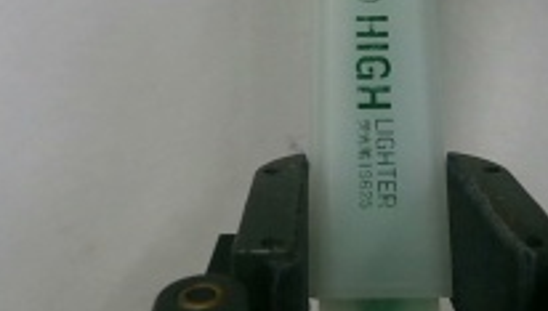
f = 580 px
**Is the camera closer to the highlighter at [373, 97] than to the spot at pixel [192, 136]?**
yes

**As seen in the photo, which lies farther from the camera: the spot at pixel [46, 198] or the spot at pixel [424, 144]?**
Looks like the spot at pixel [46, 198].

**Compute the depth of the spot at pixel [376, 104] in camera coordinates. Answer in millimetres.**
That's 88 mm.

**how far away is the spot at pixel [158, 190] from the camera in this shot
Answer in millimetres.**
Its depth is about 153 mm.

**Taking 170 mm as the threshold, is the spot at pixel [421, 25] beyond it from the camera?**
no

